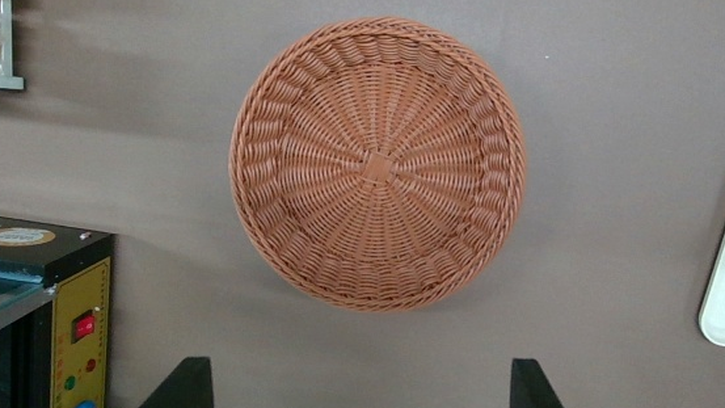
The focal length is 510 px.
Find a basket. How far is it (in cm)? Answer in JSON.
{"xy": [378, 164], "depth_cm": 54.3}
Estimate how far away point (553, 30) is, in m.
0.529
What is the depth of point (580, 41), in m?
0.531
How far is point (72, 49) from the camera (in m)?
0.529
